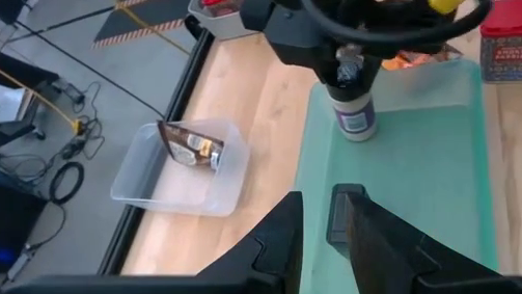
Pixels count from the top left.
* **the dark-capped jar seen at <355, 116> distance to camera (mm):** 383
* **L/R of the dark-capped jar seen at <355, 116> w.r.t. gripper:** right
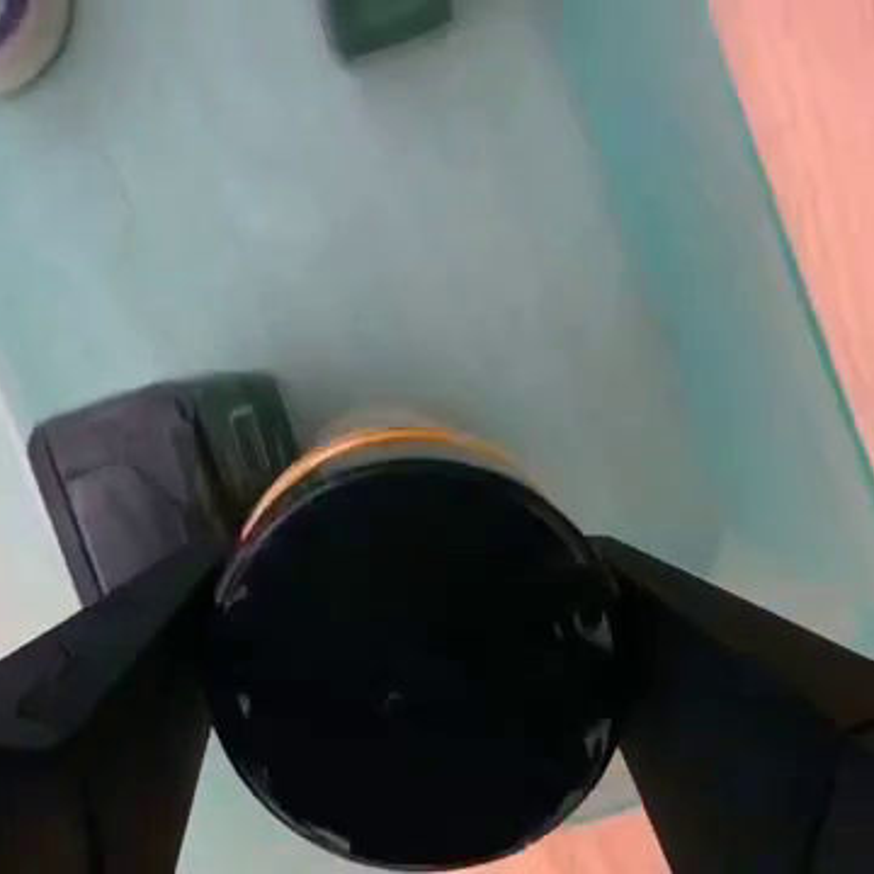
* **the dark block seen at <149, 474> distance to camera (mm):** 130
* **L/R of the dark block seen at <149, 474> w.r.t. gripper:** left
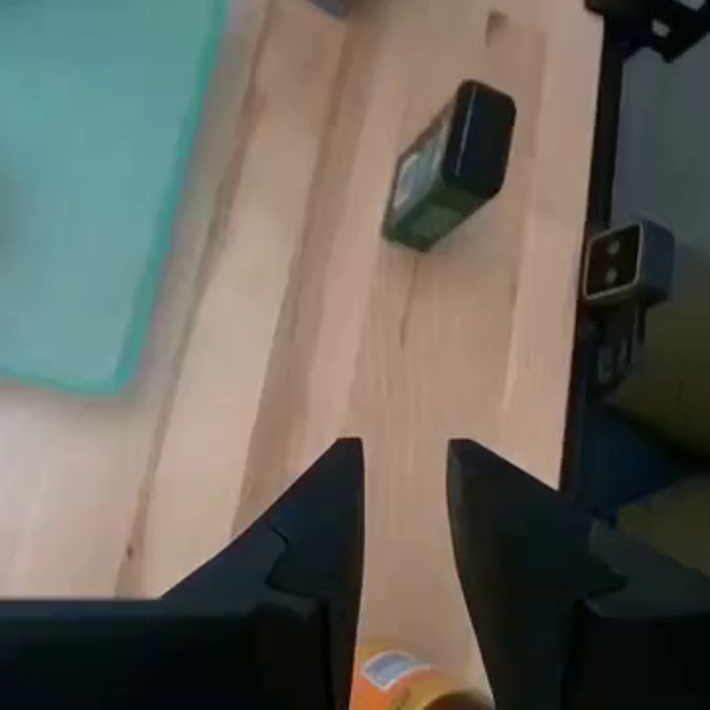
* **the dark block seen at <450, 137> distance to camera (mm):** 307
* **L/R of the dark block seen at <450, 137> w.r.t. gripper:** right
